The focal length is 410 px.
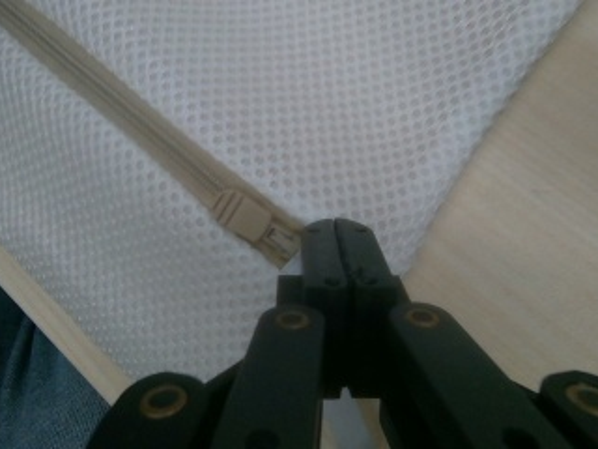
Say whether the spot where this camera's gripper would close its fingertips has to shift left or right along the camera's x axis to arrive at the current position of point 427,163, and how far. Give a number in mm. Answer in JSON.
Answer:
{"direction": "right", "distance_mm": 31}

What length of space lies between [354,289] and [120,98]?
0.104 meters

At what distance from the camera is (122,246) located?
0.126m

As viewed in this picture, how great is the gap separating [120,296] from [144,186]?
3.5 cm

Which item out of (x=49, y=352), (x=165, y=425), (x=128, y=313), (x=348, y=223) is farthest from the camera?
(x=49, y=352)

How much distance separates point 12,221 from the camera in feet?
0.479

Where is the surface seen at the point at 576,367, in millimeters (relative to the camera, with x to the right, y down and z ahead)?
(83, 43, 122)

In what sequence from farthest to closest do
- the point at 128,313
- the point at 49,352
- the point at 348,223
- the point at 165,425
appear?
the point at 49,352, the point at 128,313, the point at 348,223, the point at 165,425

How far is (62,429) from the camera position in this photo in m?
0.172

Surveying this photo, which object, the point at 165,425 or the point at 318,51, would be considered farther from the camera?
the point at 318,51

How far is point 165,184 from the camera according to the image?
0.398ft

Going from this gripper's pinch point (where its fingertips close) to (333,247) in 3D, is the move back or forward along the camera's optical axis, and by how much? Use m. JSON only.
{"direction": "back", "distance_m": 0.026}

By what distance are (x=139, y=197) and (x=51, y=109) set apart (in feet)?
0.166

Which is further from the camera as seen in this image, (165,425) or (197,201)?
(197,201)

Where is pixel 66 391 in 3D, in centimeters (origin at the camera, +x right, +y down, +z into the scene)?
(-10.3, 7.4, 17.9)

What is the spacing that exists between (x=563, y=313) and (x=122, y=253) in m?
0.136

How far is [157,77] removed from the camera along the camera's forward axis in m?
0.130

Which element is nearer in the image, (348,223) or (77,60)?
(348,223)

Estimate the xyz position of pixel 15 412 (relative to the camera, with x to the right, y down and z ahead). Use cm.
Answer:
(-13.3, 8.8, 18.8)

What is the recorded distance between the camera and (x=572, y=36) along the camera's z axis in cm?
12.9

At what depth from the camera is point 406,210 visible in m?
0.115

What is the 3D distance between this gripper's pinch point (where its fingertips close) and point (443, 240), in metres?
0.041

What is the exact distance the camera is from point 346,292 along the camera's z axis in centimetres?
7.3

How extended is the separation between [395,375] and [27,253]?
13.9 cm

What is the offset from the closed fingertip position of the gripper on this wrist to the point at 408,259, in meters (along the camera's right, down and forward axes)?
(0.023, 0.004, 0.005)

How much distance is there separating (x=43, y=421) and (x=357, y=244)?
0.175 metres

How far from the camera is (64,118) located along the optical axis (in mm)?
140
